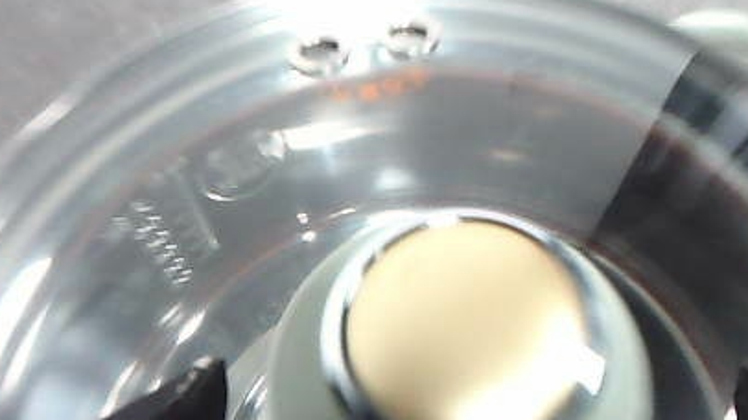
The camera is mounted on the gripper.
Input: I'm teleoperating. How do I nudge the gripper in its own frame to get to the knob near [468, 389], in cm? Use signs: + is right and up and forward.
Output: -0.3, -0.2, +0.2
